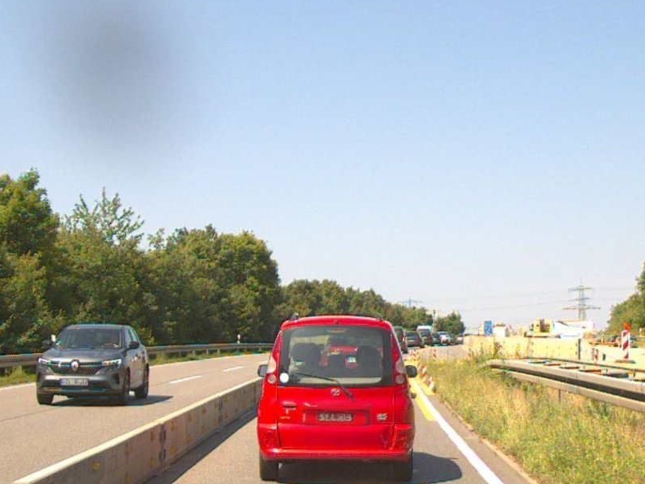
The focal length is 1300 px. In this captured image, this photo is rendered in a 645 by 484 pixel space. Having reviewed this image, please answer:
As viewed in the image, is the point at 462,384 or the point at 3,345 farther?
the point at 3,345

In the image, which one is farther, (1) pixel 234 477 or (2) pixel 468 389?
(2) pixel 468 389

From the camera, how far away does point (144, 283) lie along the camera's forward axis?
76668 millimetres

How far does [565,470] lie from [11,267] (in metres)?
44.6

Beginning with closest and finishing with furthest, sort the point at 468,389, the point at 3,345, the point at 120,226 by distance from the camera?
the point at 468,389 < the point at 3,345 < the point at 120,226

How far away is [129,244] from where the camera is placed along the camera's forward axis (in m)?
64.6

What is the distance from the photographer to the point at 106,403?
89.3 ft

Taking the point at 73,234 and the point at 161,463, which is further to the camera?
the point at 73,234

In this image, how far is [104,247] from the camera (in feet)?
206

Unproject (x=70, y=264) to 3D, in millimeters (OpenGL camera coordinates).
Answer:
(-11690, -1020, -60453)

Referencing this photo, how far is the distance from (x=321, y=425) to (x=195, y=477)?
1678 mm

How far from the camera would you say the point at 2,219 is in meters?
55.5

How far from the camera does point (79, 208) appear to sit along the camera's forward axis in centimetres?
6366

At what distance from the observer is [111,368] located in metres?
27.4

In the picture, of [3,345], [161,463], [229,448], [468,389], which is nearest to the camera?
[161,463]

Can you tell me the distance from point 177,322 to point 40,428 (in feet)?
192

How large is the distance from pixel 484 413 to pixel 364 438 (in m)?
8.79

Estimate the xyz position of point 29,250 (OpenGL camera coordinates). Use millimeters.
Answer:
(-12856, -354, -57133)

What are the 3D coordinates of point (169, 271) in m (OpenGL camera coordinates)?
(-9.27, -1.72, -78.81)

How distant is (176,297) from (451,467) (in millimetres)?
65898

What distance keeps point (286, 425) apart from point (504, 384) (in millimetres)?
13647

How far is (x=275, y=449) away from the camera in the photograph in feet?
42.0

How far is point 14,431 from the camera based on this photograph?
1966 cm
